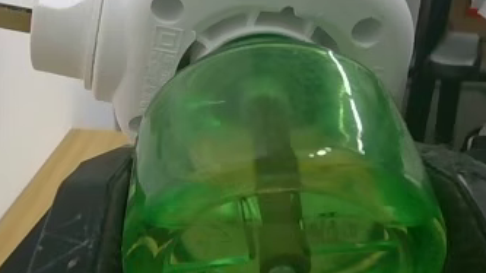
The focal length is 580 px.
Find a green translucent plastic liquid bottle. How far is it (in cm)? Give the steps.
Position in the image: (283, 235)
Opposite edges: (134, 179), (441, 222)
Size in pixels = sqrt((441 - 134)^2 + (222 - 179)^2) = 310 px
Physical size ≈ 3.9 cm
Distance from the camera = focal length * physical size / size in pixels = 580 * 3.9 / 310 = 7.3 cm
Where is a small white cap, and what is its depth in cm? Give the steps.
Position in the image: (66, 13)
Opposite edges: (37, 3), (100, 12)
Size in pixels = sqrt((100 - 37)^2 + (12 - 3)^2) = 64 px
Physical size ≈ 1.1 cm
Distance from the camera = focal length * physical size / size in pixels = 580 * 1.1 / 64 = 10.0 cm
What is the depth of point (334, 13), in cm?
10.0
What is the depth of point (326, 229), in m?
0.071
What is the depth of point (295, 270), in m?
0.074
